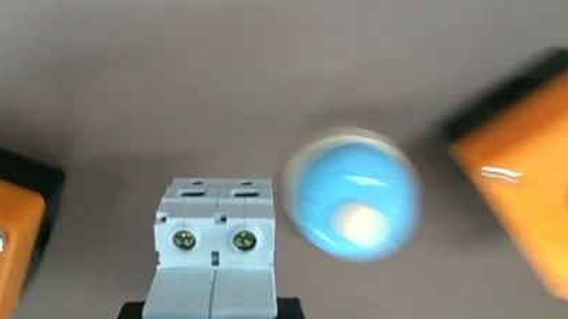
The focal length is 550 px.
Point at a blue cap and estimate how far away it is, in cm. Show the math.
Location: (353, 192)
Edge pixels: (351, 131), (351, 260)
Size in pixels = 260 - 131 = 129 px
Actual size ~ 6.3 cm
Depth = focal length * actual size / size in pixels = 550 * 6.3 / 129 = 26.9 cm
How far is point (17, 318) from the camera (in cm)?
33.1
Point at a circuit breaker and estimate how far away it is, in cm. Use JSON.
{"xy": [217, 282], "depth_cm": 15.6}
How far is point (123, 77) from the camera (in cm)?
27.7
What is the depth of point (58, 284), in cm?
32.1
